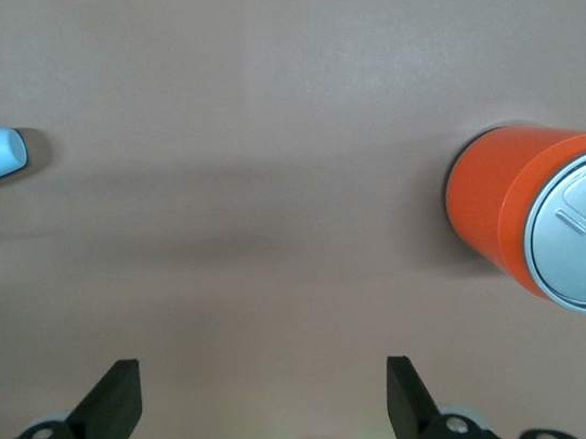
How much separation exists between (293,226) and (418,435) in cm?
49.3

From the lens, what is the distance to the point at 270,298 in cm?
63.3

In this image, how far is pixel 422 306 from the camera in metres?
0.630

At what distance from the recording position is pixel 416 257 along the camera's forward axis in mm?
611

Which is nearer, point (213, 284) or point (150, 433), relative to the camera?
point (213, 284)

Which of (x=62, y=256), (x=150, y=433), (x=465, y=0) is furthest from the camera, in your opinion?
(x=150, y=433)

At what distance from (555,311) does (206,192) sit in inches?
21.51

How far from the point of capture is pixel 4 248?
62.2cm

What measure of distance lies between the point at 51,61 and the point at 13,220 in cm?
23.8

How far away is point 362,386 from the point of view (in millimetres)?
669

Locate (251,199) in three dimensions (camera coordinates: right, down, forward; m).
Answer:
(-0.058, -0.028, 0.595)

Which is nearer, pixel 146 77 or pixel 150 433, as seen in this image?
pixel 146 77

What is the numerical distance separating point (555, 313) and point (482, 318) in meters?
0.108

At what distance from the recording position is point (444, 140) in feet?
1.861

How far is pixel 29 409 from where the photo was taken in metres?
0.696

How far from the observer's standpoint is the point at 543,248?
0.391 m

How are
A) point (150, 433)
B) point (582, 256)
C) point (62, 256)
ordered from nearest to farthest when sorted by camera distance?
point (582, 256) → point (62, 256) → point (150, 433)

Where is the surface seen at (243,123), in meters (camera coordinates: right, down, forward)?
(-0.068, -0.131, 0.567)

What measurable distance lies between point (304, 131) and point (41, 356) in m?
0.547

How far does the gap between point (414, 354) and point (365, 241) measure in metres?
0.202

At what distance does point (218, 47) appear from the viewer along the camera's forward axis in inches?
21.35

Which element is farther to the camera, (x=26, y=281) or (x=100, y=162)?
(x=26, y=281)

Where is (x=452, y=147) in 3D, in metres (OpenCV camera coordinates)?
(0.218, -0.098, 0.569)
